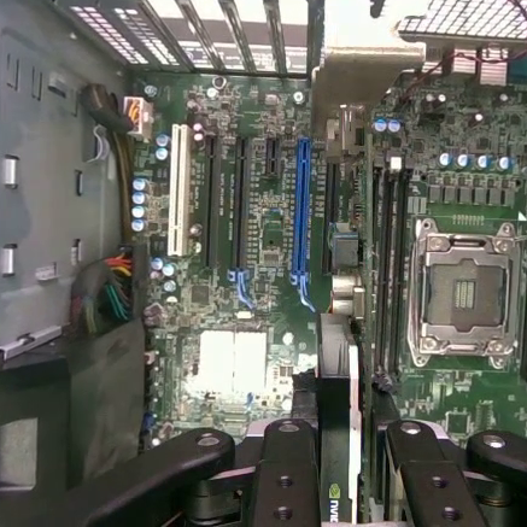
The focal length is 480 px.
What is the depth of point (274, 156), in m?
0.321
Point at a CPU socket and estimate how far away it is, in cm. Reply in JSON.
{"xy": [462, 297], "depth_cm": 32.7}
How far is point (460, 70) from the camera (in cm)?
29.7
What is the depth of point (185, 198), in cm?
31.5
